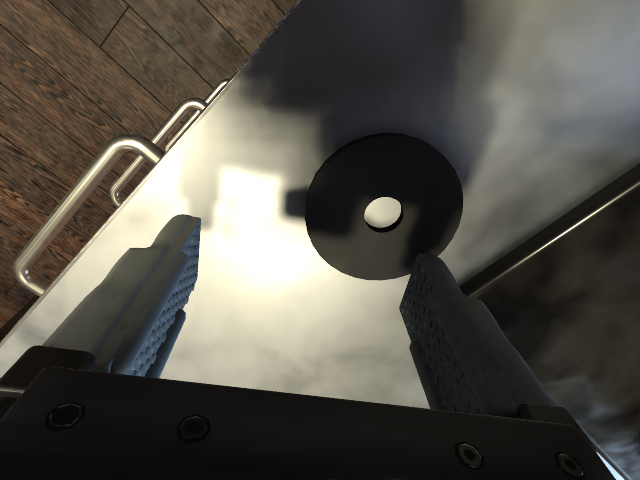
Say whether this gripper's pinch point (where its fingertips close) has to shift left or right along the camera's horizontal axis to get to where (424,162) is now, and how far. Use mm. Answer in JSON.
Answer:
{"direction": "right", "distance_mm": 47}

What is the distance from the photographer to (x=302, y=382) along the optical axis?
21.8 centimetres

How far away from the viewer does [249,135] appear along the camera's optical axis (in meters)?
0.151

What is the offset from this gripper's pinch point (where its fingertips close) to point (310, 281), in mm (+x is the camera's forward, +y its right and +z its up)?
(32, 1, -10)

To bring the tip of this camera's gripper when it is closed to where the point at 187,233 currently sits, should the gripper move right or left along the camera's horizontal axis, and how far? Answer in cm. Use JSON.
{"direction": "left", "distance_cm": 4.0}

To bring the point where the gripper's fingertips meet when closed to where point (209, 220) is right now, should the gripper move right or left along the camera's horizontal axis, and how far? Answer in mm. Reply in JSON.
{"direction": "left", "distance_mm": 44}

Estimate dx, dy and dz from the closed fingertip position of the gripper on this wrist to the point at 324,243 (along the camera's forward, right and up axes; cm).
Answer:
(1.6, 0.7, 0.9)

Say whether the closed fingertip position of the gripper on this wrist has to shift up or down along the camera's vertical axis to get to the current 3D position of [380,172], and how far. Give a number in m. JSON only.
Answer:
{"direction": "up", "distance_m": 0.038}

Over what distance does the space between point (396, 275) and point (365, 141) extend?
66 millimetres

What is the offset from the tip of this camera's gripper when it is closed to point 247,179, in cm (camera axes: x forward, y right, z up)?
(0.6, -2.5, 3.6)

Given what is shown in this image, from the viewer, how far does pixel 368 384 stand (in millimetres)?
220

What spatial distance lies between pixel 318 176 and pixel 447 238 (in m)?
0.065

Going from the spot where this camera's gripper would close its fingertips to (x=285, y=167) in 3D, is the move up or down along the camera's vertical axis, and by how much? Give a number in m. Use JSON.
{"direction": "up", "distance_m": 0.040}

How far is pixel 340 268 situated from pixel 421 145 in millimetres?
65

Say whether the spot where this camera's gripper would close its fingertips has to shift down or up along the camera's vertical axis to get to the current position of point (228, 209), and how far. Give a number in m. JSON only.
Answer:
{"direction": "up", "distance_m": 0.024}

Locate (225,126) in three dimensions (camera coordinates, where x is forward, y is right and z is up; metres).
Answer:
(0.149, -0.037, 0.045)

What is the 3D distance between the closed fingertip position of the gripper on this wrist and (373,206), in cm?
4.0

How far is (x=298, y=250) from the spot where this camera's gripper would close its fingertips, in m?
0.024

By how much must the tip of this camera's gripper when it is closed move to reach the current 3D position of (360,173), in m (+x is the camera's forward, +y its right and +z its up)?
(0.001, 0.022, 0.037)

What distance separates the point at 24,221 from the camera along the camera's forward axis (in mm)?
1088
